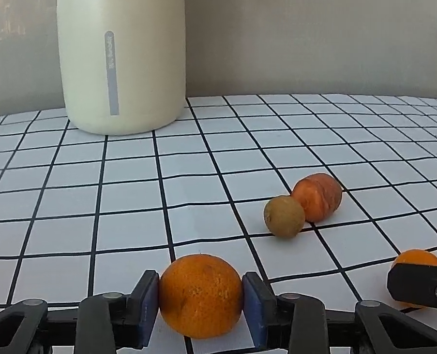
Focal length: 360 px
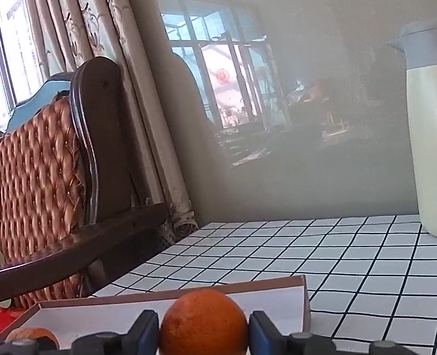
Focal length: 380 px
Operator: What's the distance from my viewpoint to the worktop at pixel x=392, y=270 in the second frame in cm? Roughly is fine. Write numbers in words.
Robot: Thirty-eight centimetres.
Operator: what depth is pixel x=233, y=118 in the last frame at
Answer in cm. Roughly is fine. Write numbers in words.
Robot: Seventy-two centimetres.
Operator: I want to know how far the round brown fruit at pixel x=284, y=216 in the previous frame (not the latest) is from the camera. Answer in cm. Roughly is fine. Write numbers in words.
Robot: Twenty-one centimetres.
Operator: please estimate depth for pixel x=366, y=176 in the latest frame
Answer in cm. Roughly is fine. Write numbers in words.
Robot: Fifty-nine centimetres.
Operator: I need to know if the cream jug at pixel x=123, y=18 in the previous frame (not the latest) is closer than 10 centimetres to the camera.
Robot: Nope.
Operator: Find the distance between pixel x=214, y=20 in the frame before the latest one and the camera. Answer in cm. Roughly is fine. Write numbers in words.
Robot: Forty-four centimetres.
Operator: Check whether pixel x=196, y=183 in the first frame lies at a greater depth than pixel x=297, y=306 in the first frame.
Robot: Yep.
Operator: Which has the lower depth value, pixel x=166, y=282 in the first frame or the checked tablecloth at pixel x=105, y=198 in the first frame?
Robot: Pixel x=166, y=282 in the first frame.
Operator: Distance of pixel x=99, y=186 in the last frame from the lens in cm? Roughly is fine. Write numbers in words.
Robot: Seventy-one centimetres.
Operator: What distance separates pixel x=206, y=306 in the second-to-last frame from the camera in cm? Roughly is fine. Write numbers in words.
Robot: Thirteen centimetres.
